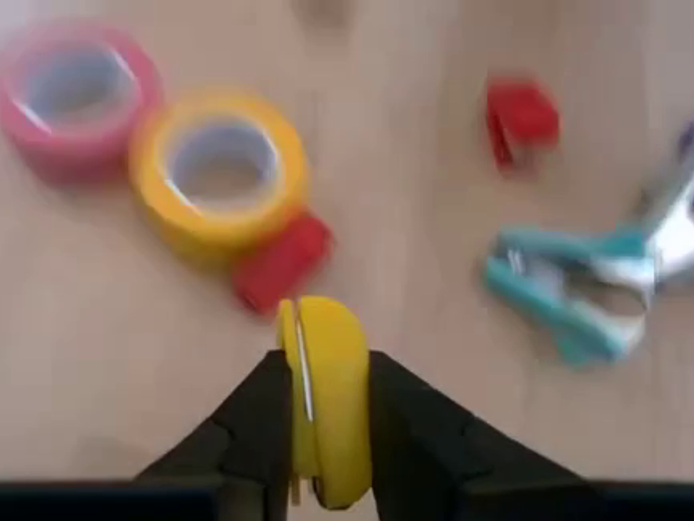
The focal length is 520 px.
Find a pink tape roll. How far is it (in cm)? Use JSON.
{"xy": [77, 93], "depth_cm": 20.8}
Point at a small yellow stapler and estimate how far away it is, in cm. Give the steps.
Position in the image: (324, 393)
Edge pixels: (319, 297), (338, 509)
Size in the image = √((338 − 319)² + (509 − 297)²) = 213 px
Real size ≈ 4.1 cm
Depth = focal length × real size / size in the image = 520 × 4.1 / 213 = 10.0 cm
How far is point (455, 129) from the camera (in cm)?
22.5
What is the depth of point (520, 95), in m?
0.210
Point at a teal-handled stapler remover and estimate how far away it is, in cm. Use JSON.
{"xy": [572, 295], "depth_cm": 18.4}
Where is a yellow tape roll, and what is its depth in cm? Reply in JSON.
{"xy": [221, 169], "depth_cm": 21.1}
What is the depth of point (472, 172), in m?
0.217
